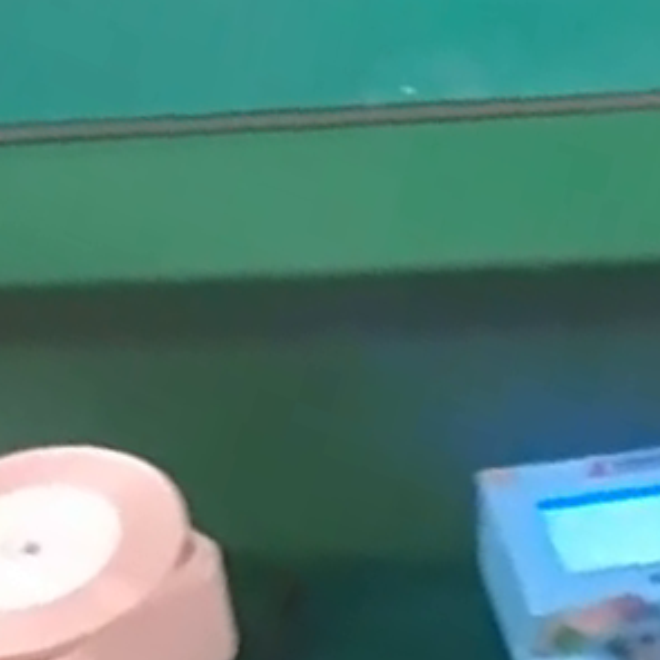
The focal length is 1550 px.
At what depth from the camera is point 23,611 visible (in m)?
0.512

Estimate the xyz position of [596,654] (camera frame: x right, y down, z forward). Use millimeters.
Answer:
(80, 97, 482)

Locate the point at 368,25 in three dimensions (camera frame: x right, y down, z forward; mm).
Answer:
(27, -216, 1093)

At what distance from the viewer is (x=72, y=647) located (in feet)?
1.614

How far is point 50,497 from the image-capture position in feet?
1.794

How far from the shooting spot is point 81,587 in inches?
20.26

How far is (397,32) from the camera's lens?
3.530 ft

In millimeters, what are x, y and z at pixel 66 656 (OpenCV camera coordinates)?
(-82, 100, 490)

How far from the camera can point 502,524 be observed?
52.4 cm

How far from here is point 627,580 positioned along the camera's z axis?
19.07 inches

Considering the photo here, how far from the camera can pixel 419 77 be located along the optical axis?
1.009 metres

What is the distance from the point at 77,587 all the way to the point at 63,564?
0.013m

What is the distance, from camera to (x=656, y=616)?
482 mm

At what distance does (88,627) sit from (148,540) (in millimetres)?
39
